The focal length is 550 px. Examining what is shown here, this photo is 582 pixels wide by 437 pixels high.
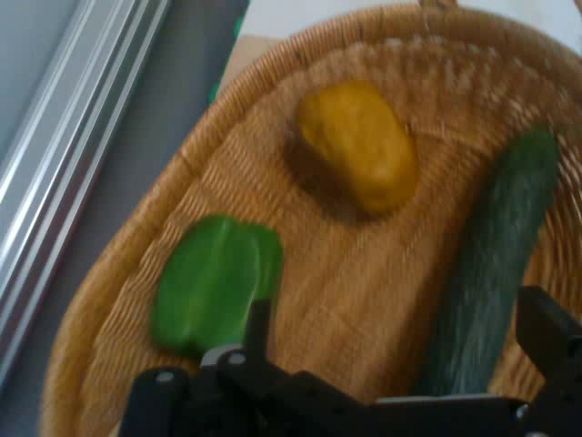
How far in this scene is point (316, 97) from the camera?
0.335 meters

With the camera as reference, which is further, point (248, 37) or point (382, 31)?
point (248, 37)

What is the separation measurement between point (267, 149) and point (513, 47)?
0.515 feet

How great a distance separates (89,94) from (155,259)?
15.1 cm

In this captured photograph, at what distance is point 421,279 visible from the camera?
0.330 meters

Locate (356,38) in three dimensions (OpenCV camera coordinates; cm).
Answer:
(4.0, -11.0, 34.0)

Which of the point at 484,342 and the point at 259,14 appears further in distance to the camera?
the point at 259,14

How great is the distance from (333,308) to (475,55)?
0.174m

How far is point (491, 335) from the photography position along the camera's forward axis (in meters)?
0.280

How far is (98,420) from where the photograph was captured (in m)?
0.299

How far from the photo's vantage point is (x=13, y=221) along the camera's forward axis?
1.208ft

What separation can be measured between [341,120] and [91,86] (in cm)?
19.5

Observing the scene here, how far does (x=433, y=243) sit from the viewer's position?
33.5cm

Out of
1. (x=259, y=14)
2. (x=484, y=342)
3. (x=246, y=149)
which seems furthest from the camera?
(x=259, y=14)

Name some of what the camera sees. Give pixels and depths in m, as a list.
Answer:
- green pepper (214, 283): 0.302 m

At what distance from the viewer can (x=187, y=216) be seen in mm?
336

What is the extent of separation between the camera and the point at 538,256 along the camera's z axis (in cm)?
32.2

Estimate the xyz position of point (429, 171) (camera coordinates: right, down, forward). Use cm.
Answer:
(8.8, -2.9, 35.0)
